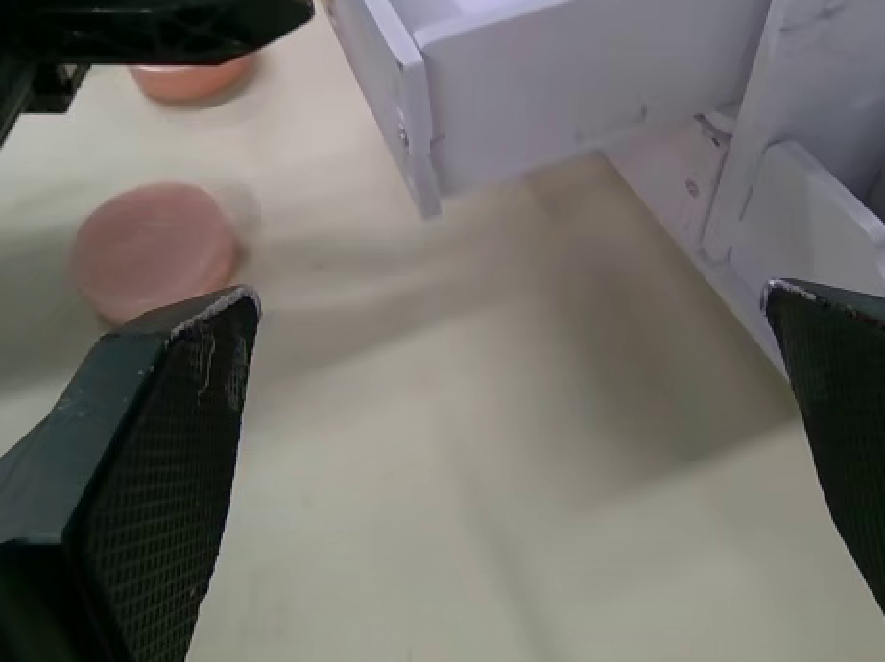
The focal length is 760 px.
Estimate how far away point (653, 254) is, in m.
0.248
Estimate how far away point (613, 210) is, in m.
0.261
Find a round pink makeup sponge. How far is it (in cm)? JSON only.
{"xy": [158, 246], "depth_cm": 25.2}
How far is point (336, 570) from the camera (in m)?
0.195
